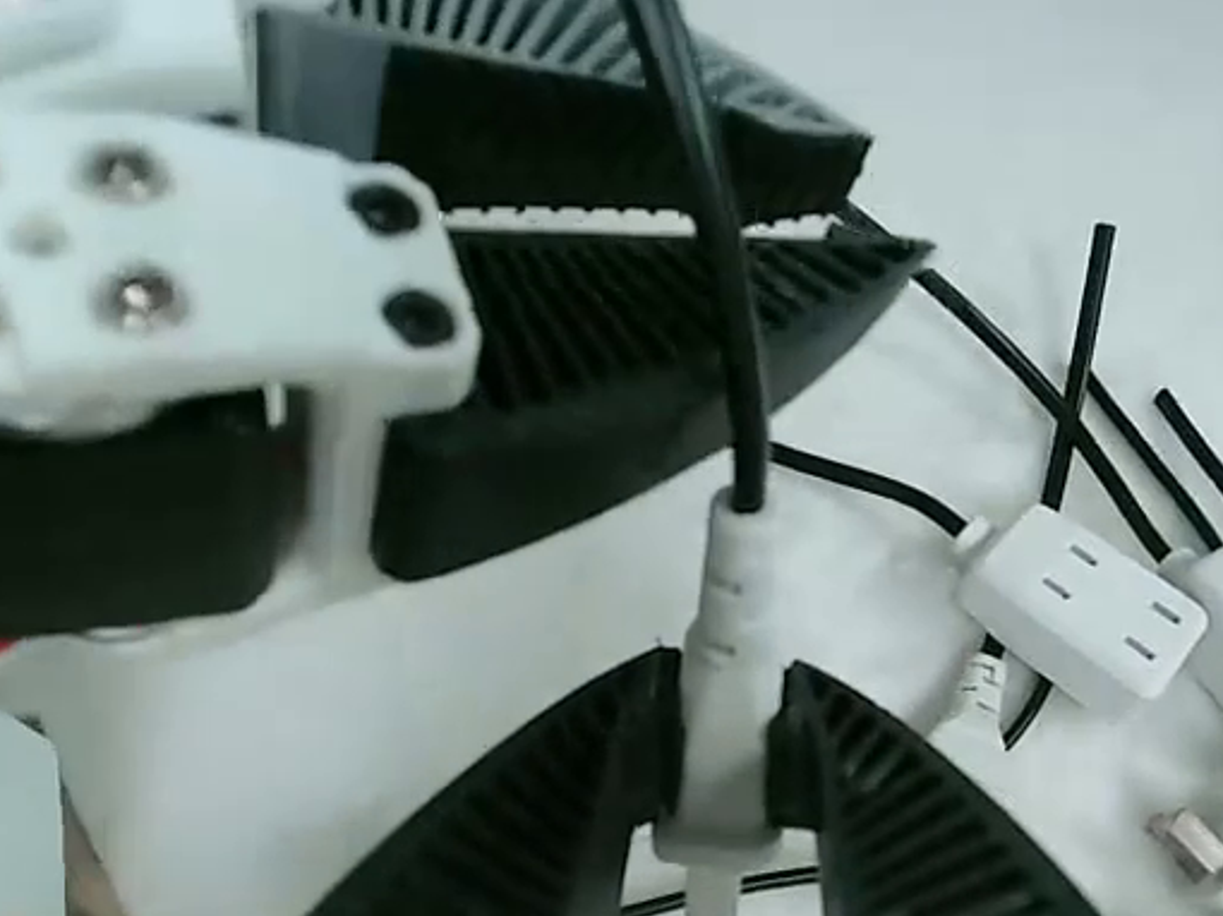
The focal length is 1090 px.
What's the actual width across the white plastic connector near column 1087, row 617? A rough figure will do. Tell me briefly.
The white plastic connector near column 1087, row 617: about 0.03 metres.
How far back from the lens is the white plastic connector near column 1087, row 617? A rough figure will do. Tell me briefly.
Around 0.24 metres.
